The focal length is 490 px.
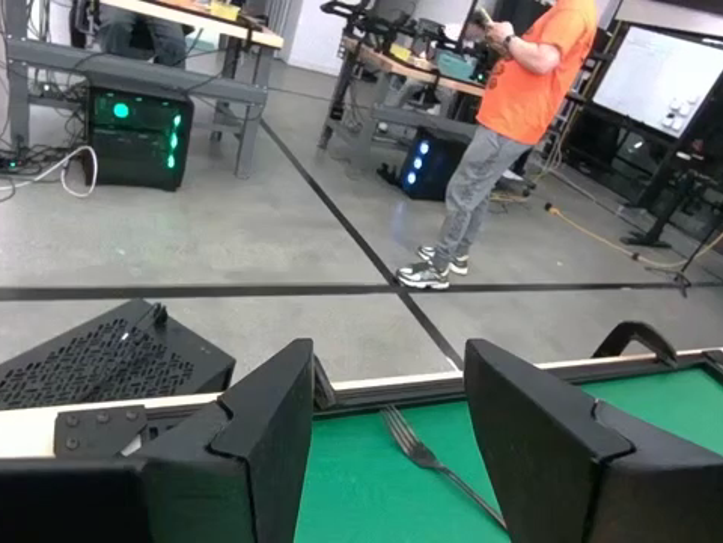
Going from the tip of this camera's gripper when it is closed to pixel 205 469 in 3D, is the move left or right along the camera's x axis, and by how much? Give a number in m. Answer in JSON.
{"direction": "left", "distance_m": 0.022}

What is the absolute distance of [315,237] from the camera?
2.600m

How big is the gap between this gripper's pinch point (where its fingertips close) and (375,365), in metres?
1.790

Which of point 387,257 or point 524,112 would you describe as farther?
point 387,257

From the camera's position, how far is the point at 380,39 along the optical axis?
3177mm

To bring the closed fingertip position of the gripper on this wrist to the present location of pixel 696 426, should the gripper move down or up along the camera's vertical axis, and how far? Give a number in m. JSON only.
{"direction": "down", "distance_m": 0.189}

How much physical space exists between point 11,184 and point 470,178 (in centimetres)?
210.3

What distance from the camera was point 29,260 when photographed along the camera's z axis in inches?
70.02

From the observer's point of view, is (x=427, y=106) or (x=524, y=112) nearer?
(x=524, y=112)

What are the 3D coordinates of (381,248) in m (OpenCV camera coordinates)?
(0.110, -0.128, 2.727)

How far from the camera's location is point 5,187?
212.3 centimetres

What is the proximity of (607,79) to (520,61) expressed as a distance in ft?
12.886

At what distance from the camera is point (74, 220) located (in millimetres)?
2066

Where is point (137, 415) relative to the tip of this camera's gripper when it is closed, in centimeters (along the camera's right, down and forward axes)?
(-17.8, 9.0, 25.6)

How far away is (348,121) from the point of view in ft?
12.025

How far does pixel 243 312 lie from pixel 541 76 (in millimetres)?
1532

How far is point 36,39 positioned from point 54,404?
218.2cm

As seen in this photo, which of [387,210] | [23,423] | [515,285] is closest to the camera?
[23,423]

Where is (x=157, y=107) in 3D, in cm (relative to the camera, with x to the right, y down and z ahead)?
(-99.3, -79.3, 233.5)

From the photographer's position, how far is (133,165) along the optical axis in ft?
7.970

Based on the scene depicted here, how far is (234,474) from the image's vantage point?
0.181 feet

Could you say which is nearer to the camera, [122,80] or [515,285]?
[122,80]

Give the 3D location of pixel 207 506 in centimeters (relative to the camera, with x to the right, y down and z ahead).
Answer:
(-1.5, 2.3, 4.7)

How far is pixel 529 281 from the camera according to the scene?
116.11 inches

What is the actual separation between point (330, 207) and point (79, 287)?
157.1 centimetres

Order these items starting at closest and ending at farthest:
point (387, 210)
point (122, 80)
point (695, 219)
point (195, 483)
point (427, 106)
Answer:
point (195, 483)
point (122, 80)
point (387, 210)
point (427, 106)
point (695, 219)

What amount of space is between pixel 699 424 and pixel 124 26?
2.839 meters
